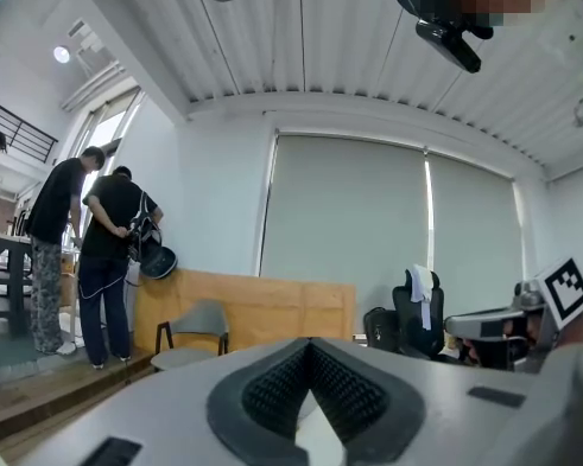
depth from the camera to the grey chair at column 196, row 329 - 1.20 meters
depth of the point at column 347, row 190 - 1.74 meters
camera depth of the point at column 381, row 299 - 1.49 meters
